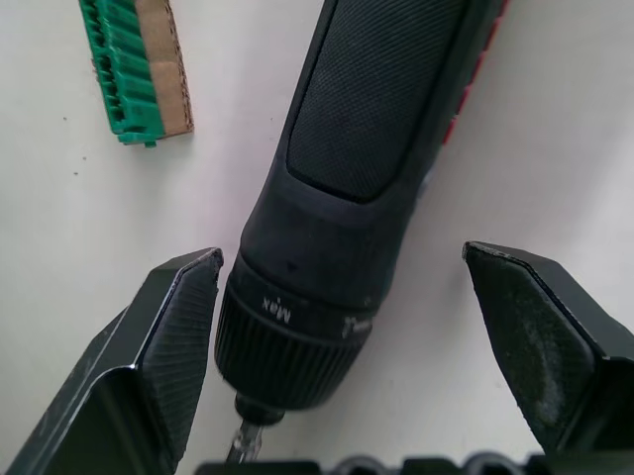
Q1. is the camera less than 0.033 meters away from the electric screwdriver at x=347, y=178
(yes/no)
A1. no

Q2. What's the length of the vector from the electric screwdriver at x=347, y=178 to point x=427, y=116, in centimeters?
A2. Approximately 2.1 centimeters.

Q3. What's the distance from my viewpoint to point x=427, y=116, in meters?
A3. Somewhere near 0.079 meters.

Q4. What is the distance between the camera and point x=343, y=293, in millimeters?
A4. The depth is 86 millimeters.

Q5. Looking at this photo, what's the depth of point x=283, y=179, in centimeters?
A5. About 8.6 centimeters from the camera.

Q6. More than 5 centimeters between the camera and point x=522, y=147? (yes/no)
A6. yes

